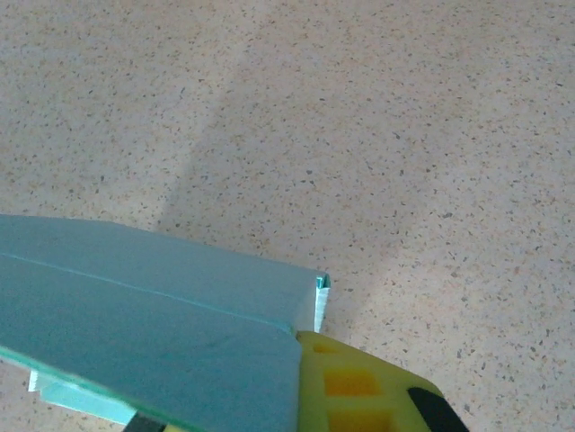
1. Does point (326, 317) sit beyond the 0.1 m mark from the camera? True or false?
True
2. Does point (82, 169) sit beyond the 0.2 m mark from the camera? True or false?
True
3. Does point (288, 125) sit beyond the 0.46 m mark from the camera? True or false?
False
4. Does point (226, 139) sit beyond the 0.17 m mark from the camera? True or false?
True
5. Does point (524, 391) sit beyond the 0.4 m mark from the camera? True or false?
False
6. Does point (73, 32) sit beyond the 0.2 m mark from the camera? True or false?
True
